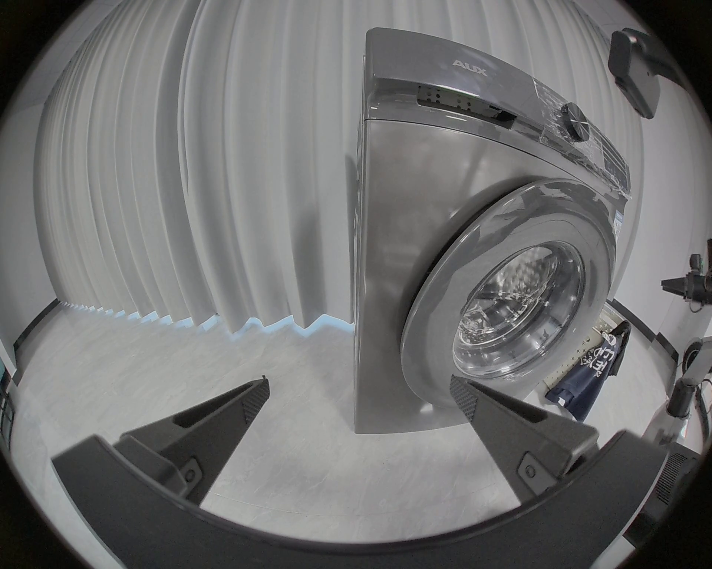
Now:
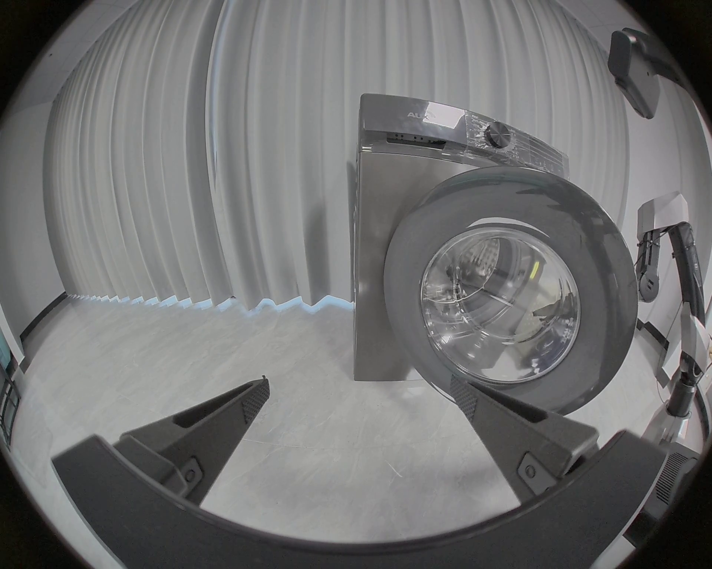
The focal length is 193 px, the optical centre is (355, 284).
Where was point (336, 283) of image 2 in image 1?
[333, 303]
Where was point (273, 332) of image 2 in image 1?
[259, 361]
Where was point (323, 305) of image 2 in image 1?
[318, 326]
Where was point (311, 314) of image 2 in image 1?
[304, 338]
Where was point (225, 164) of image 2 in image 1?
[197, 161]
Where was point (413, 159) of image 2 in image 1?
[464, 139]
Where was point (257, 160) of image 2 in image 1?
[234, 155]
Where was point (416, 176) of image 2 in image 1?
[468, 171]
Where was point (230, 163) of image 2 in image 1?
[204, 160]
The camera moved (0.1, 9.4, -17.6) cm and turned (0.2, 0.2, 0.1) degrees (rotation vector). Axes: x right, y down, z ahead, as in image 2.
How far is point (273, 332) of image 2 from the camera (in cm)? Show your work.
In image 1: (259, 361)
Lens distortion: too large to triangulate
Depth ≈ 91.4 cm
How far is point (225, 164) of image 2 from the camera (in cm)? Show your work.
In image 1: (197, 161)
Lens distortion: too large to triangulate
Depth ≈ 69.6 cm
